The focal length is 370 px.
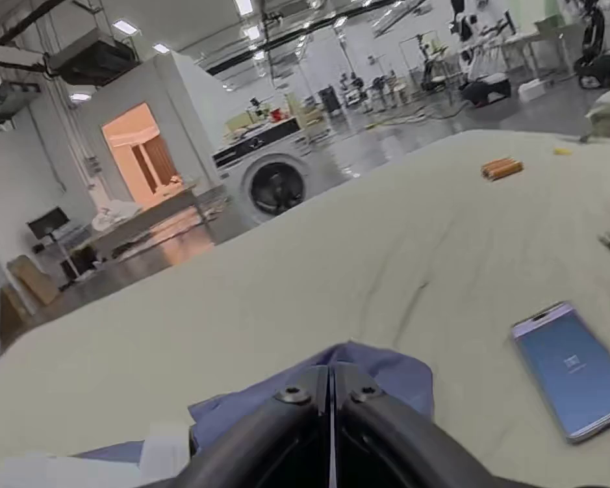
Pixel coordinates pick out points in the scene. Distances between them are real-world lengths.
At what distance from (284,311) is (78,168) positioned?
695.8cm

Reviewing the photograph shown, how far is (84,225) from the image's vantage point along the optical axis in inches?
244.19

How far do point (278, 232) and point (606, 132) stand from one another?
4.670 feet

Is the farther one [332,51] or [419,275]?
[332,51]

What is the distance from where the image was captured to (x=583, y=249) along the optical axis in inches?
15.10

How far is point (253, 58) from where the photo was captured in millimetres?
7911

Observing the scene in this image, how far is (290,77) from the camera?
7.96m

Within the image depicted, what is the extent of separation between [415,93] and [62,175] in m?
7.55

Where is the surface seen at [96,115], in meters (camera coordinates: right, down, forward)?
(-4.229, -2.449, 6.373)

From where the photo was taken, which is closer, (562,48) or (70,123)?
(562,48)

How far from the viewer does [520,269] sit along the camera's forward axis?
42.4 centimetres

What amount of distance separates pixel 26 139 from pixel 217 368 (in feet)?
24.72

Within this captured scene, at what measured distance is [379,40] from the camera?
7580 millimetres

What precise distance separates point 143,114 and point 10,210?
3.20 metres

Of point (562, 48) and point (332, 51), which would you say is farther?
point (332, 51)

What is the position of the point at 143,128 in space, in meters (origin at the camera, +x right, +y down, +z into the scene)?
(-3.338, -2.260, 6.853)

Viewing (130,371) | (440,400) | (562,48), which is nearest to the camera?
(440,400)

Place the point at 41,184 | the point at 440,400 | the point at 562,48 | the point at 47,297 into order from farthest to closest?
the point at 41,184
the point at 47,297
the point at 562,48
the point at 440,400

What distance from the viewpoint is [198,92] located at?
7.11 m

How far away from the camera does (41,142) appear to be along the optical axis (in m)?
5.73

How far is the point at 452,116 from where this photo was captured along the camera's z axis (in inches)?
180.95

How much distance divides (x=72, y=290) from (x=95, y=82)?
12.372ft

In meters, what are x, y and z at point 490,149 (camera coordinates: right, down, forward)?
(0.501, -0.250, 0.893)
